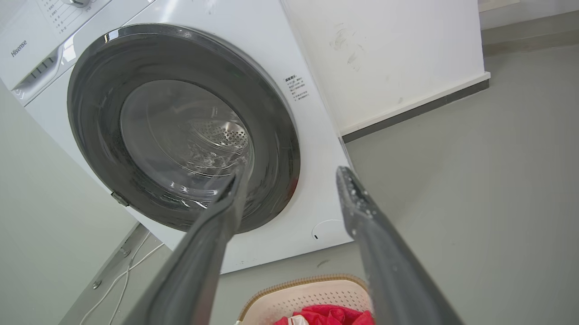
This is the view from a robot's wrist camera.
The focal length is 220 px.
Depth comparison of the spot at (420, 169) and the spot at (170, 113): the farther is the spot at (420, 169).
The camera is separated from the spot at (128, 195) by 56 cm.
The spot at (334, 221) is at a depth of 61 cm.
The spot at (219, 161) is at a depth of 58 cm.
The spot at (58, 104) has a depth from the camera of 46 cm.
The estimated distance from the spot at (283, 293) to the spot at (219, 161) is 35 cm.
The spot at (283, 293) appears at a camera distance of 51 cm.
